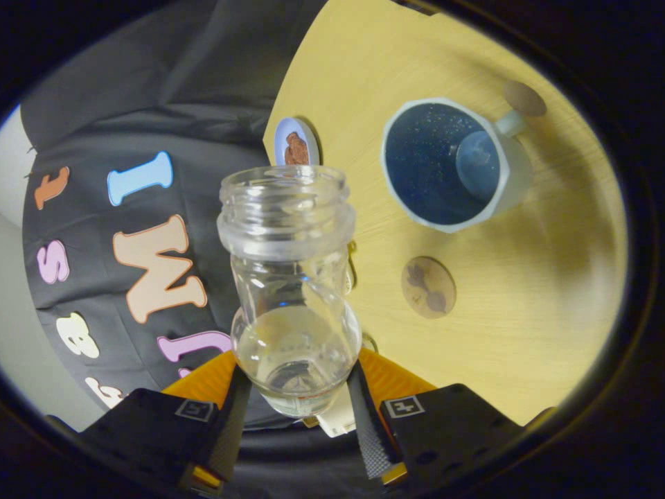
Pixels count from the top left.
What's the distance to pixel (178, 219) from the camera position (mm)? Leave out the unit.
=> 597
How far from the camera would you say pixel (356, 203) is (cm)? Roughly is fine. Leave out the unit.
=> 36
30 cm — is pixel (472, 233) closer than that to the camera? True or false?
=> true
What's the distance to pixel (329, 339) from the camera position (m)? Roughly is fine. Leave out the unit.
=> 0.10
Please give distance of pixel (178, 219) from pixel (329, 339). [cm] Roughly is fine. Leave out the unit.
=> 72
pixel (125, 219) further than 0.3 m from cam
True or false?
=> true
